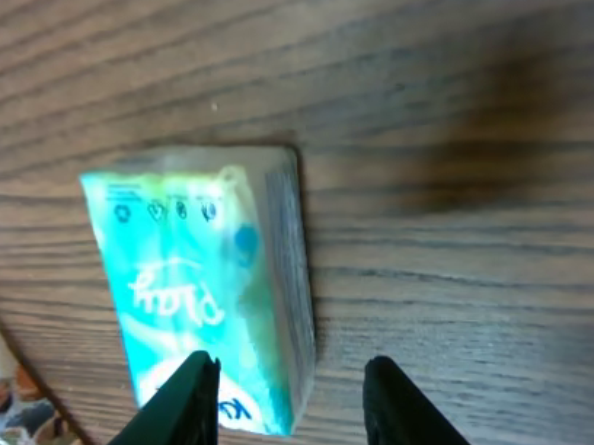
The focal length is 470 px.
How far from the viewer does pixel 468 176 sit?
0.113 metres

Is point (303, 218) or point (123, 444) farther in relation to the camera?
point (303, 218)

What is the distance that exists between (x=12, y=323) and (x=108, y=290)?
0.055 meters

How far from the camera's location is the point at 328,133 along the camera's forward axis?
0.119 m

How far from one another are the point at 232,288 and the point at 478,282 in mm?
63

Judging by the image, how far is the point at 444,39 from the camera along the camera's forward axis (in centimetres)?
10.3

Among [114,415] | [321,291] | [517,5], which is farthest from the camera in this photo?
[114,415]

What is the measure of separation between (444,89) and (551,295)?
5.8 centimetres

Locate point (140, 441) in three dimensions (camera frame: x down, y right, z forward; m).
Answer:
(0.028, -0.020, 0.062)

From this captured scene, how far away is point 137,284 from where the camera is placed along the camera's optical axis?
120mm

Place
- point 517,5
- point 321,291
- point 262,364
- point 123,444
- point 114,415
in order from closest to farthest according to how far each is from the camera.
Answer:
point 123,444, point 517,5, point 262,364, point 321,291, point 114,415

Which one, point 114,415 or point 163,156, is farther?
point 114,415

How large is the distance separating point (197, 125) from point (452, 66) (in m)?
0.068

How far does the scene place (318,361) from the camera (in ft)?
0.481

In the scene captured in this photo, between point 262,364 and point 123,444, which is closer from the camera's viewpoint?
point 123,444

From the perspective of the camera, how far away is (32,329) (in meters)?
0.185

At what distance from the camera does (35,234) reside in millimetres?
166

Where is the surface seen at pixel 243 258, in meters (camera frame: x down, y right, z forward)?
(0.008, -0.012, 0.108)

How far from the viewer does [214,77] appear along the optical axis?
4.87 inches

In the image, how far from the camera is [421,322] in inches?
5.15

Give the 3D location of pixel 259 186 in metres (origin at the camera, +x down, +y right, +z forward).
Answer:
(-0.008, -0.008, 0.108)

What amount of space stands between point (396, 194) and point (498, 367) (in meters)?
0.056

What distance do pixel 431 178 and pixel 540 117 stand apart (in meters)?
0.028
